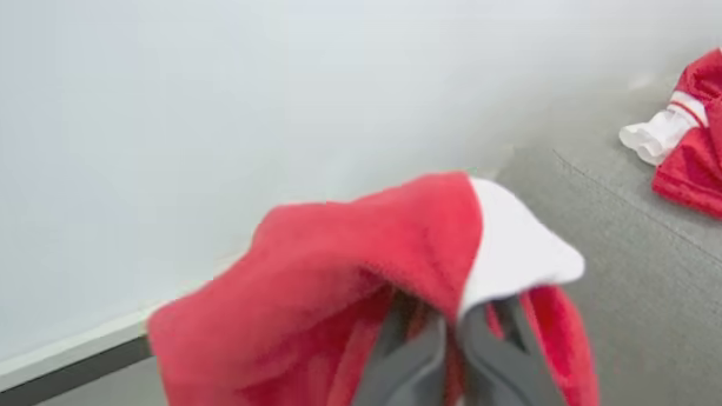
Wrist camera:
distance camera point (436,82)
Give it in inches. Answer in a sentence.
It's roughly 28.1in from the lens.

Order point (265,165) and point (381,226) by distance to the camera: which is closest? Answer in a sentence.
Point (381,226) is closer to the camera.

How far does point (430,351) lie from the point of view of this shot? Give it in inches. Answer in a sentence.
Its depth is about 3.0in.

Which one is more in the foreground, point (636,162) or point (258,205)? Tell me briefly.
Looks like point (636,162).

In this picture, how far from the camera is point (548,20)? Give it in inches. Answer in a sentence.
That's 30.2in.

